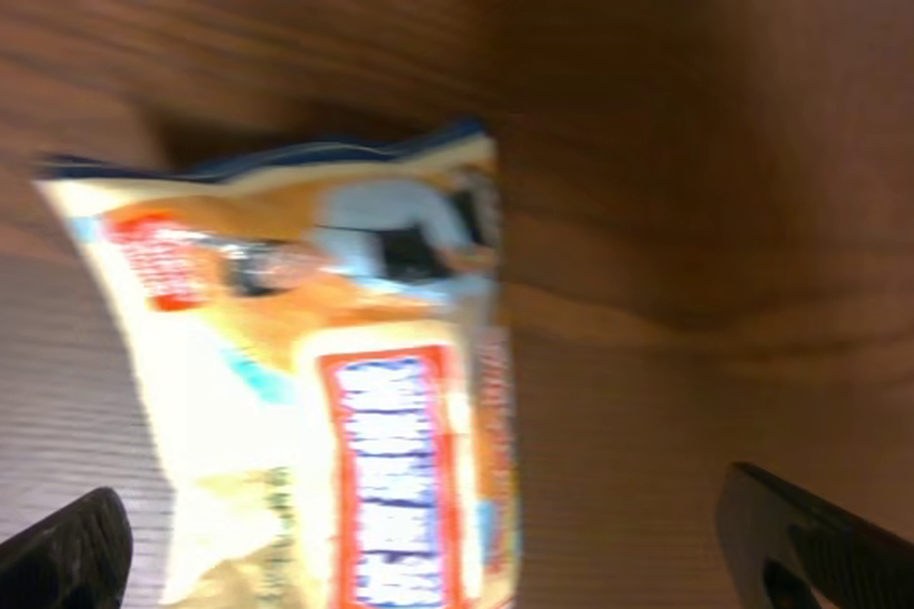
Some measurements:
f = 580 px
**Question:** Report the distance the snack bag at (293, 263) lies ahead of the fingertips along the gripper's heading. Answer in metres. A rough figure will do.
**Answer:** 0.08 metres

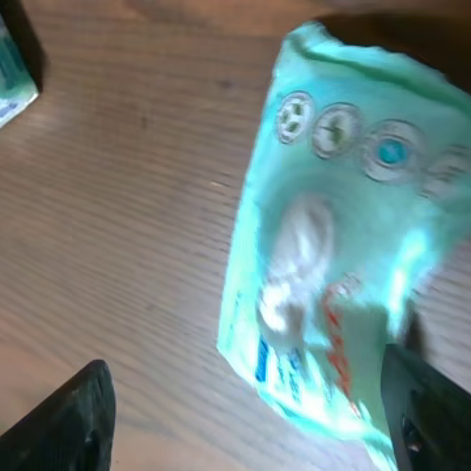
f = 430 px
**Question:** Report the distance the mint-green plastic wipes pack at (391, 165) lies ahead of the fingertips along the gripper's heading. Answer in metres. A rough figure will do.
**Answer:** 0.02 metres

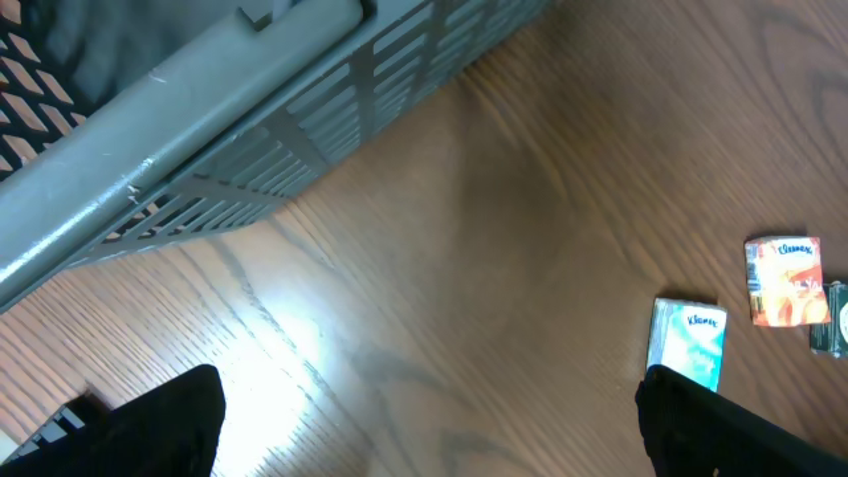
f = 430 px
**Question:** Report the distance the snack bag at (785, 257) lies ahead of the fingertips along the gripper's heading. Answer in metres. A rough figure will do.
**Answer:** 0.24 metres

